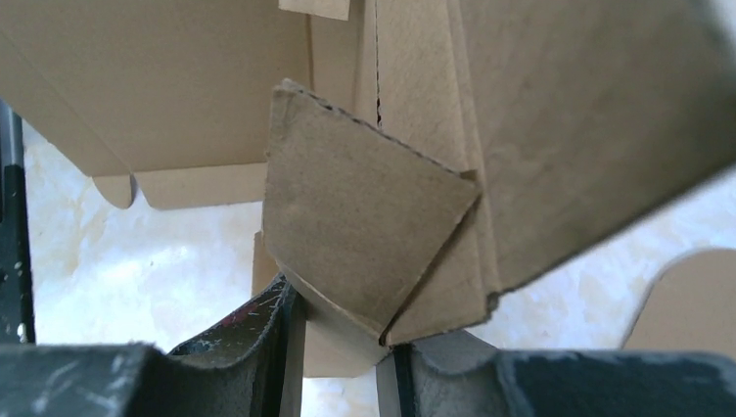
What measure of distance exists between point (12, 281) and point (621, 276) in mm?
404

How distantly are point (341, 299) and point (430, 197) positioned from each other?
0.03 metres

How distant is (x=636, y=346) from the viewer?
0.26 metres

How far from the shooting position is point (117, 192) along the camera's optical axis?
0.952ft

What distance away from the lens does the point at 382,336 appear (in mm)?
85

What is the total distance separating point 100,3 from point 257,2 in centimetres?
6.7

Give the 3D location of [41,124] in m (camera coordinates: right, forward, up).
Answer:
(-0.187, 0.233, 0.048)

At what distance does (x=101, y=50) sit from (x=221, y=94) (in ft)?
0.20

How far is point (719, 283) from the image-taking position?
0.28m

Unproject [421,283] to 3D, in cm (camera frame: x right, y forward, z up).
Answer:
(0.9, 7.2, -1.3)

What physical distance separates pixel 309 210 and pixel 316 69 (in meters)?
0.15

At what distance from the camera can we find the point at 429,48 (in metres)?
0.08

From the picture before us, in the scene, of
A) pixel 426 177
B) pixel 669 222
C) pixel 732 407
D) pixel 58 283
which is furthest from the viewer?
pixel 669 222

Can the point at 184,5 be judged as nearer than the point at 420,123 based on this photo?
No

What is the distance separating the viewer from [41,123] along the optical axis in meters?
0.23

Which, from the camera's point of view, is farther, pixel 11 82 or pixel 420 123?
pixel 11 82

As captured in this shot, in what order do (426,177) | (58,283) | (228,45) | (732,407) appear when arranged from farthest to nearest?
(58,283) → (228,45) → (426,177) → (732,407)

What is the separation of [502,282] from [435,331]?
19 mm

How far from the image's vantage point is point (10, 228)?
0.28m

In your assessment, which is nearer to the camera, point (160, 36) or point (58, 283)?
point (160, 36)

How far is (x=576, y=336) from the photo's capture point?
10.51 inches

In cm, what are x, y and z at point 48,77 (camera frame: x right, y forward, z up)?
(-16.1, 20.6, 6.6)

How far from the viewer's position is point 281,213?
3.19 inches
